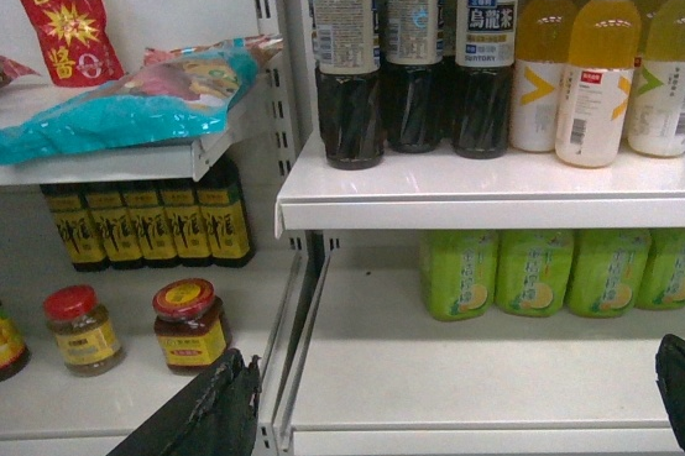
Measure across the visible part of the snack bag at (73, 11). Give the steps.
True size ≈ 9.3 cm
Opposite edges: (35, 27), (100, 0)
Size in the image = √((100 - 35)² + (27 - 0)²) = 70 px
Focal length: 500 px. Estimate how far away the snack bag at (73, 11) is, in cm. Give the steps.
Depth = focal length · true size / size in the image = 500 · 9.3 / 70 = 66.4 cm
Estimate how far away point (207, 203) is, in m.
0.811
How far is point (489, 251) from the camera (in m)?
0.686
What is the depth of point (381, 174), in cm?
54.1
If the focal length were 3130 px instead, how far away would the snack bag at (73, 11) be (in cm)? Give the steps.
Depth = focal length · true size / size in the image = 3130 · 9.3 / 70 = 415.8 cm
